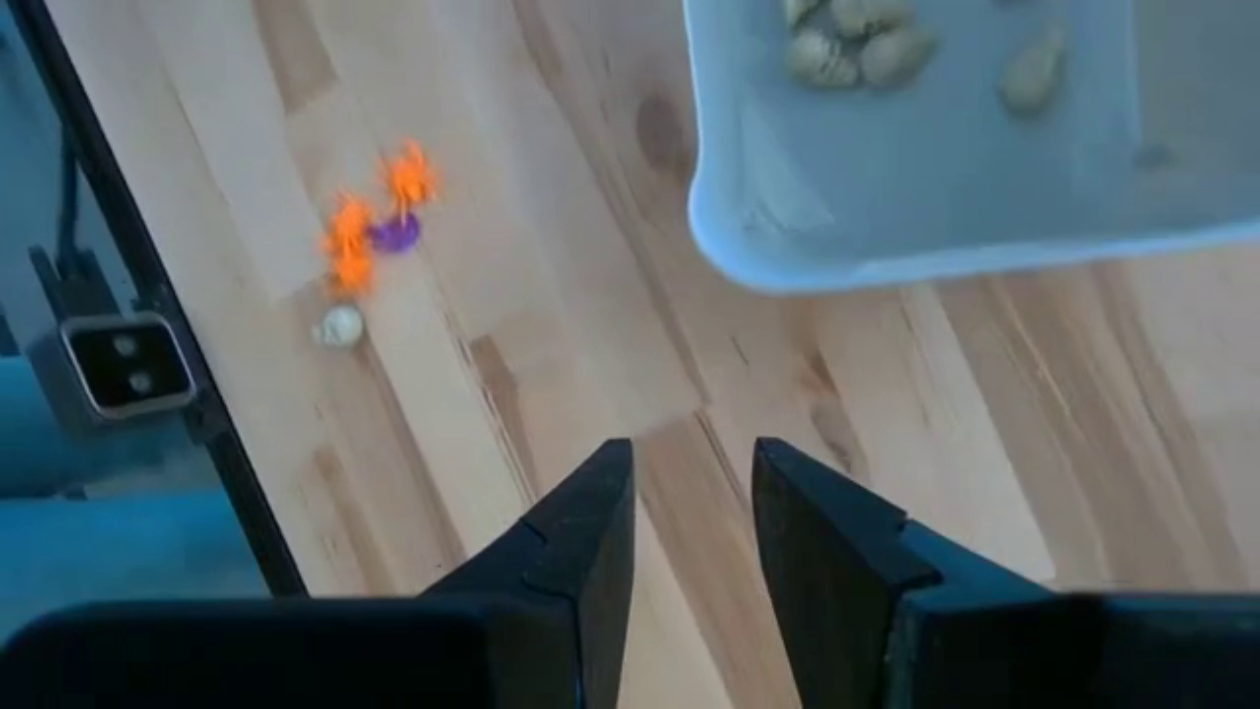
> Measured against the purple trinket at <396, 235>, does the small whitish trinket at <819, 65> sit left or right in the frame?
Right.
> For moving the small whitish trinket at <819, 65> to the purple trinket at <396, 235>, state the direction in the image: up or down.
Down.
